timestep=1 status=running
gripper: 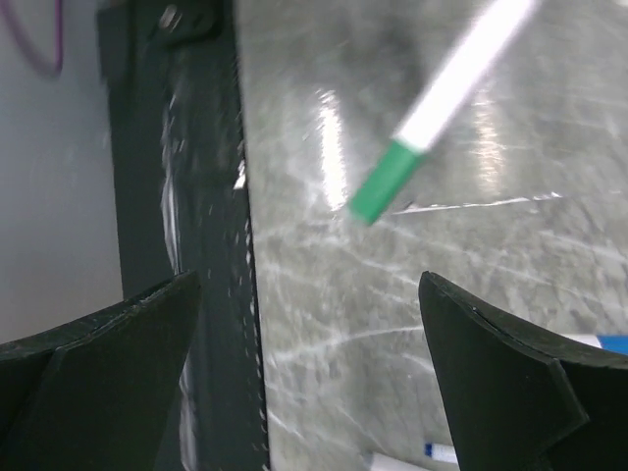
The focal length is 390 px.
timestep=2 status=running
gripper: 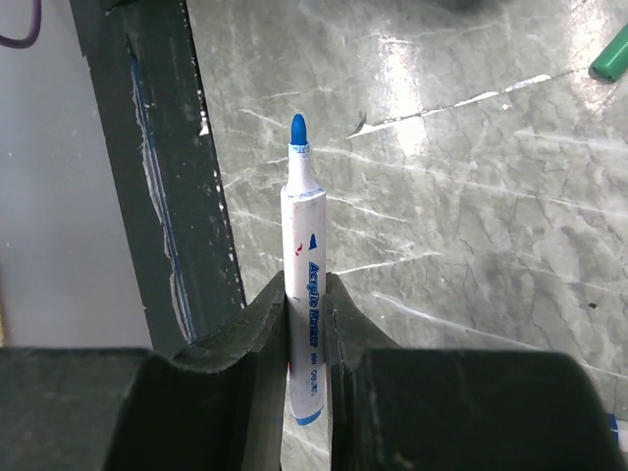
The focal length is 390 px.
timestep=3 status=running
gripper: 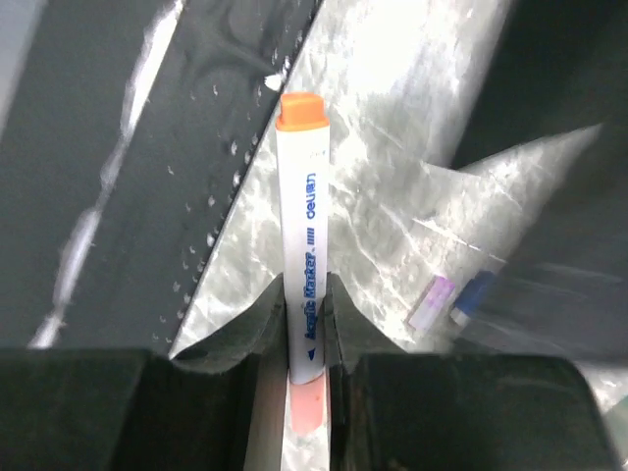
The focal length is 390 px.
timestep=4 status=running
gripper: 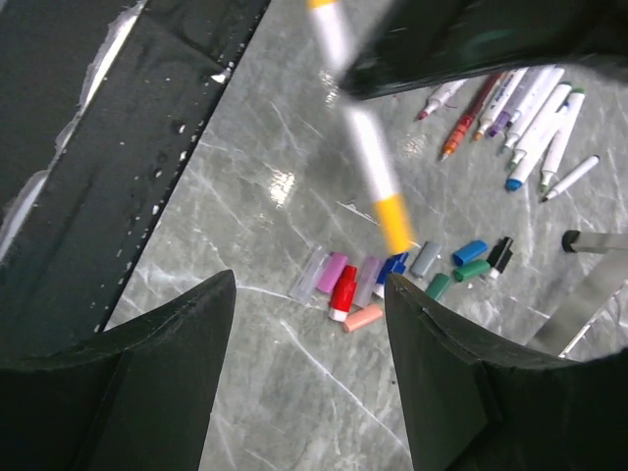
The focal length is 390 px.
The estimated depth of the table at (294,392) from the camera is two hundred eighty-three millimetres.
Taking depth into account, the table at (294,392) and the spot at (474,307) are one hundred seventy-six millimetres apart.
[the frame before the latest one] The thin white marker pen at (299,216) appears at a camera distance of ninety-five millimetres.
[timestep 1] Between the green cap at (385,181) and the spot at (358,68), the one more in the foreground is the green cap at (385,181).
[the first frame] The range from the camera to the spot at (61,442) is seventy-three millimetres.
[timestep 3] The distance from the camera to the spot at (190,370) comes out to forty-three millimetres.
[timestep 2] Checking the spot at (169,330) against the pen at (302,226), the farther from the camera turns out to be the spot at (169,330).
